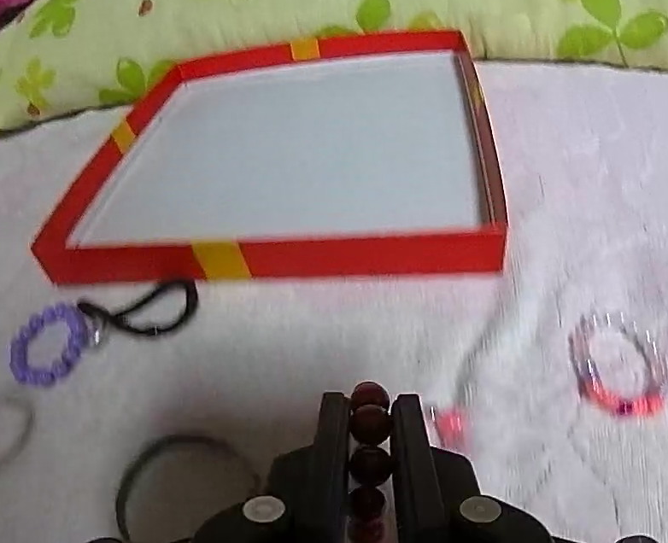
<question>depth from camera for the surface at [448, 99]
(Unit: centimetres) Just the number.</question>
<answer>37.2</answer>
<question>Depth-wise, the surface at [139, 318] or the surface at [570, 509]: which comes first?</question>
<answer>surface at [570, 509]</answer>
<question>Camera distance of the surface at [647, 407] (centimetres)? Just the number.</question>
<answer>18.3</answer>
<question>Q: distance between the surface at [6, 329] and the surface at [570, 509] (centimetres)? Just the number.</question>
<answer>31.4</answer>
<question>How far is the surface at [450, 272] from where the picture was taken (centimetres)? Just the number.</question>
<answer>25.0</answer>
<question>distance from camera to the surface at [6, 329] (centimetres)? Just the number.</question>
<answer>27.9</answer>
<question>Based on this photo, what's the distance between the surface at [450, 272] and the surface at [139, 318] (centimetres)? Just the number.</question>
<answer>16.2</answer>
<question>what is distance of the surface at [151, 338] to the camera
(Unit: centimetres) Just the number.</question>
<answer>25.2</answer>
